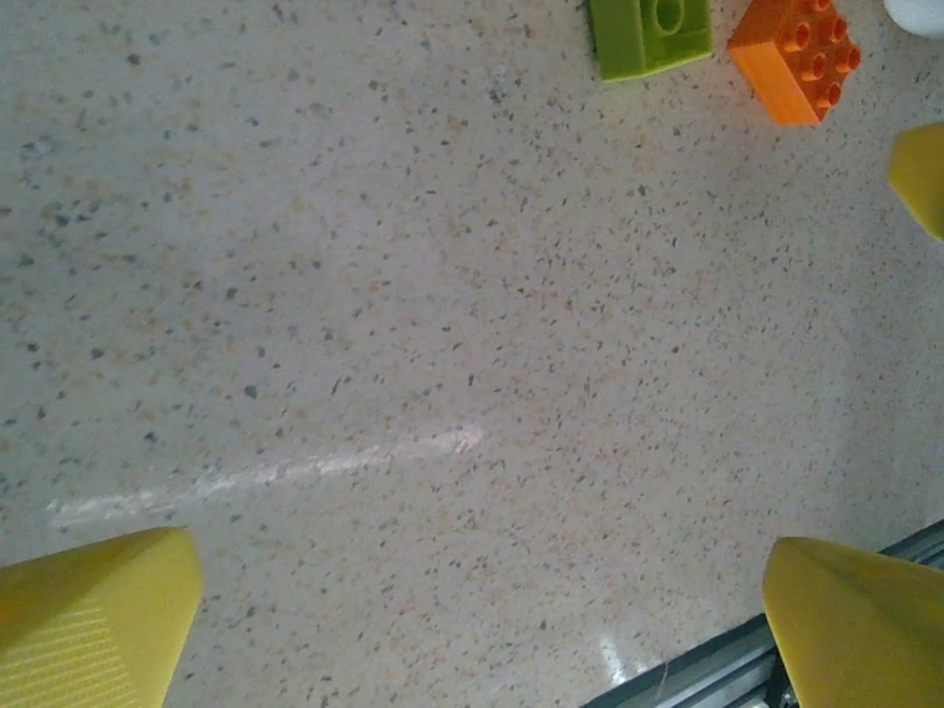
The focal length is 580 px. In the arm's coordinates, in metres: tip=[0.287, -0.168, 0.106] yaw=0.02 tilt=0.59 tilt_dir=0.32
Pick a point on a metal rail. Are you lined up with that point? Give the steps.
Metal rail: pixel (708, 671)
Spot straight below the gripper: (308, 386)
Gap right in the picture ≈ 0.229 m
Gap up in the picture ≈ -0.240 m
Picture right, in the arm's axes = (cos(yaw), sin(yaw)) = (cos(0.02), sin(0.02)) = (1.000, 0.020)
Picture up, in the arm's axes = (-sin(yaw), cos(yaw)) = (-0.020, 1.000)
Move = gap right × picture right + gap up × picture up = 0.229 × (1.000, 0.020) + (-0.240) × (-0.020, 1.000) = (0.234, -0.235) m
Target = tip + move = (0.287, -0.168) + (0.234, -0.235) = (0.521, -0.403) m
Distance to move = √(0.234² + (-0.235)²) = 0.332 m
Lined up (within 0.02 m)? 0.332 ≥ 0.02, so no
